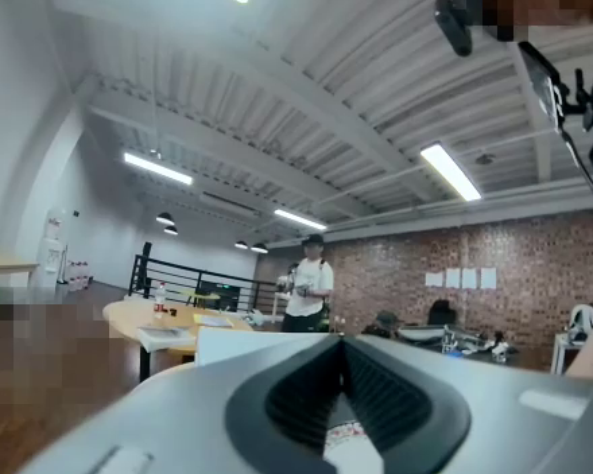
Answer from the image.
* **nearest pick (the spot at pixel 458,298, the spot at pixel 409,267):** The spot at pixel 458,298.
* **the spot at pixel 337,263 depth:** 5.02 m.
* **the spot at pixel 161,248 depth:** 4.83 m.
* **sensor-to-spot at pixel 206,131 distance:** 2.71 m.
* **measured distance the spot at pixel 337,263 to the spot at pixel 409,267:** 2.00 m.
